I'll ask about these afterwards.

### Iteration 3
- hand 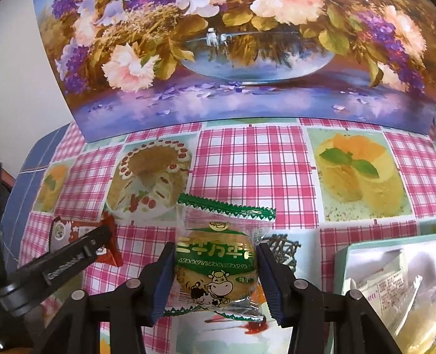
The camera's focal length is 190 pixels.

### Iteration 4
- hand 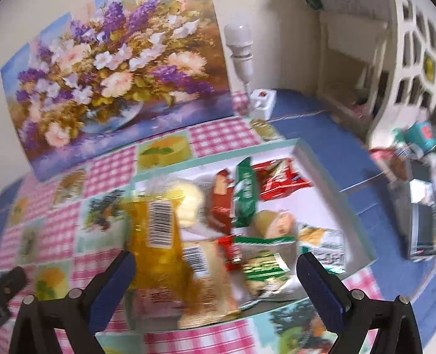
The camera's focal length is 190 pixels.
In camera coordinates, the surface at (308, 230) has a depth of 200 millimeters.
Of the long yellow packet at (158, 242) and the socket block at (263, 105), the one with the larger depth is the socket block.
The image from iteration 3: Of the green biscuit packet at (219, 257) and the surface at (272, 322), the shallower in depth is the green biscuit packet at (219, 257).
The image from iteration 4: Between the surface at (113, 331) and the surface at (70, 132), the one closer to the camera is the surface at (113, 331).
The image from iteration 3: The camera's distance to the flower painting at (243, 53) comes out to 178 millimeters.
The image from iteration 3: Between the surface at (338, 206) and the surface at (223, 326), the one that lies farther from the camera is the surface at (338, 206).
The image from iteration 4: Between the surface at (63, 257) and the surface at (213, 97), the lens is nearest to the surface at (63, 257).
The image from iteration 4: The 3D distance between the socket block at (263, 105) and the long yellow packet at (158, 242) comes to 361 millimeters.
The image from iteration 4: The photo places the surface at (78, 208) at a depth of 306 millimeters.
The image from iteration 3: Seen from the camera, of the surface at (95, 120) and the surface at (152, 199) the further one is the surface at (95, 120).
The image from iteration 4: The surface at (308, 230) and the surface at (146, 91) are 403 millimeters apart.
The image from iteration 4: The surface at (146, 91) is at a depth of 375 millimeters.
